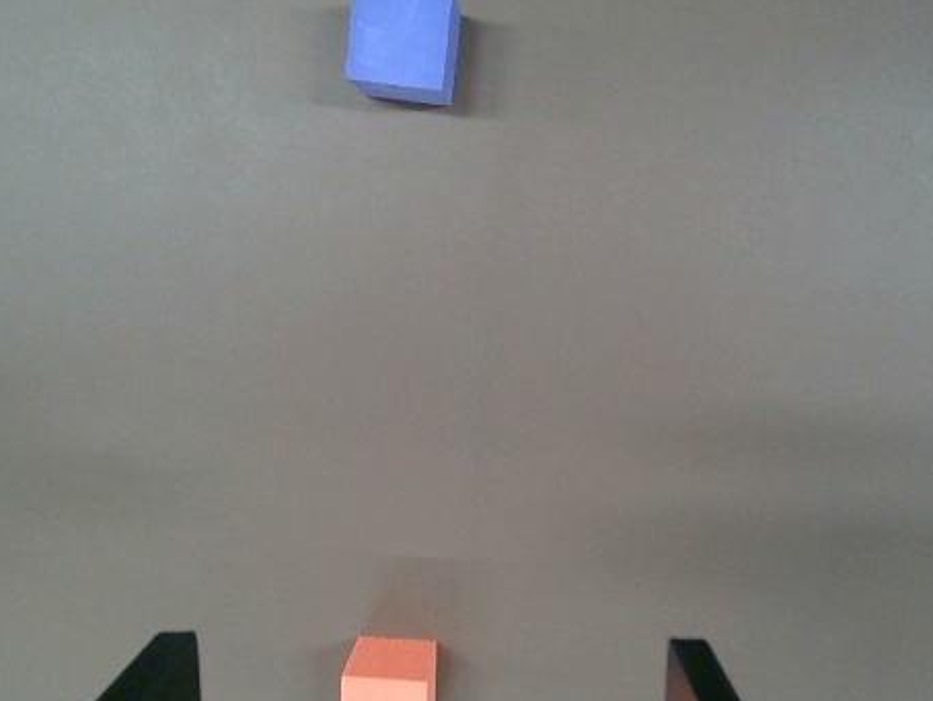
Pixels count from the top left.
If someone said the camera shows the blue block seen at (401, 52) on the gripper's right, would you disagree or agree?
Options: agree | disagree
disagree
Going to the orange block seen at (389, 679) and then back again, does the gripper move leftward first, in the camera's view?
Options: yes | no
yes
